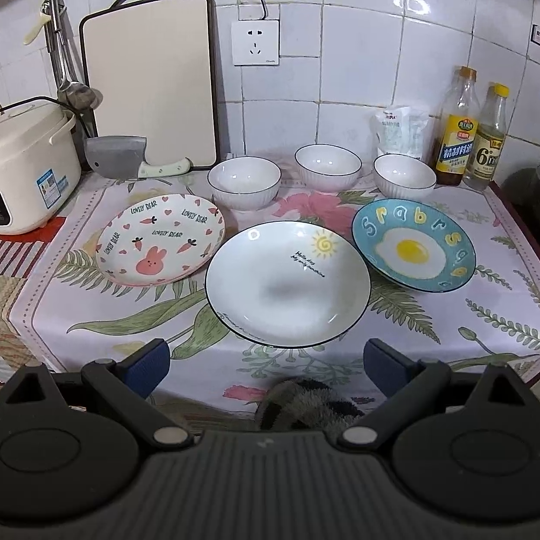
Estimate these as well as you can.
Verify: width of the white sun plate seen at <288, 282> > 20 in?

No.

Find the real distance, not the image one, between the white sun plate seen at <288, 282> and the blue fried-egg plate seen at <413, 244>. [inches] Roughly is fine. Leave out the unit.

8

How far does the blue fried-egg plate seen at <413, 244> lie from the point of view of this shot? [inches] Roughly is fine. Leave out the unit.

18

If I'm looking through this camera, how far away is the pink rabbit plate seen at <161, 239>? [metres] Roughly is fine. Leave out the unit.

0.49

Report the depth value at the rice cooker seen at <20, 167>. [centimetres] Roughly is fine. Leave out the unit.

43

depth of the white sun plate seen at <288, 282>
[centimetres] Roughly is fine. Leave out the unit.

43

